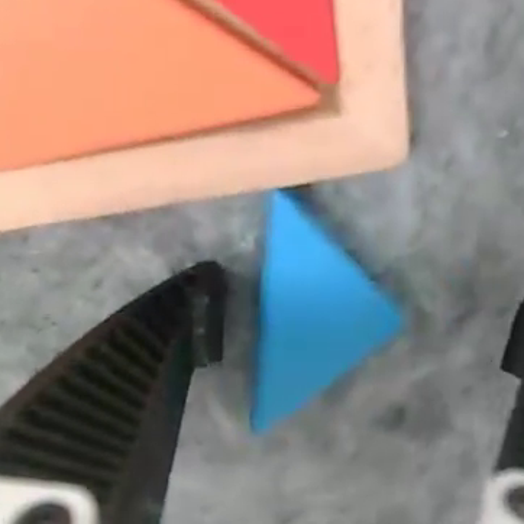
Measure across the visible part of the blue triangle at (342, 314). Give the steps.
Actual size ≈ 2.4 cm
Edges: (258, 310), (401, 318)
Apparent size = √((401 − 258)² + (318 − 310)²) = 143 px
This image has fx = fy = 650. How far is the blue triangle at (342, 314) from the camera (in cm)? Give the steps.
Distance from the camera = focal length × actual size ÷ apparent size = 650 × 2.4 ÷ 143 = 10.9 cm
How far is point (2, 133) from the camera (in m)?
0.092
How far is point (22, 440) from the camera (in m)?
0.082
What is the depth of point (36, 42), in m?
0.088
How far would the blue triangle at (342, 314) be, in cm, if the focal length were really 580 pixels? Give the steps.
Distance from the camera = focal length × actual size ÷ apparent size = 580 × 2.4 ÷ 143 = 9.7 cm
